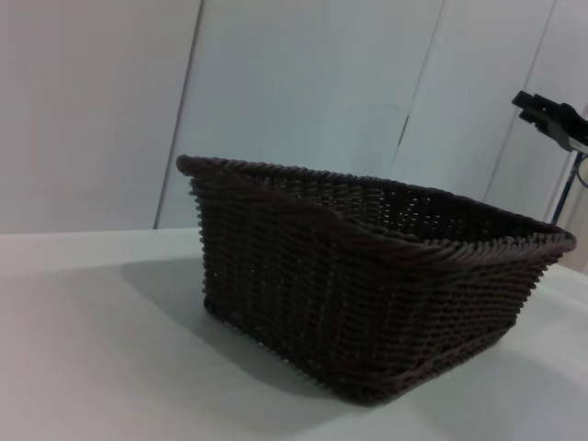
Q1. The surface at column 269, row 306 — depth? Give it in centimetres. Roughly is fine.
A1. Maybe 37 centimetres.

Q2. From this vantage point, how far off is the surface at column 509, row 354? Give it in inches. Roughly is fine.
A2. Its depth is about 19 inches.

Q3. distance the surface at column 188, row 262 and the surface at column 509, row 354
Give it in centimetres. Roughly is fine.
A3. My estimate is 29 centimetres.

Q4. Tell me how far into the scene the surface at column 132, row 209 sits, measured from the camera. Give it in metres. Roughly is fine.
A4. About 0.53 metres.

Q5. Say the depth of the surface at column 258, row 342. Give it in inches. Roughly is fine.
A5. Roughly 15 inches.

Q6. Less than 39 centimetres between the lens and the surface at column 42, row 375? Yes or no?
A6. Yes

